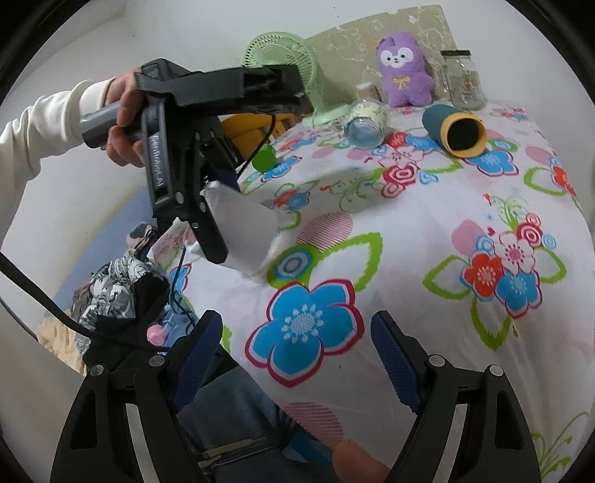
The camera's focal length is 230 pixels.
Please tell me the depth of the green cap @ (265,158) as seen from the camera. Looking through the camera, the green cap @ (265,158) is about 17.0 inches away.
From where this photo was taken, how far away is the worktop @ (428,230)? From the look of it, the worktop @ (428,230) is 6.7 inches from the camera.
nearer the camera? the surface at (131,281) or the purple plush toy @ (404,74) Comparing the surface at (131,281) and the purple plush toy @ (404,74), the smaller distance from the camera belongs to the purple plush toy @ (404,74).
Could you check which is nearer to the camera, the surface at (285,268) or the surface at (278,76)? In the depth comparison of the surface at (285,268) and the surface at (278,76), the closer one is the surface at (278,76).
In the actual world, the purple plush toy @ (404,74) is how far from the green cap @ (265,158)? A string stretched from the purple plush toy @ (404,74) to the green cap @ (265,158) would measure 15.9 inches.
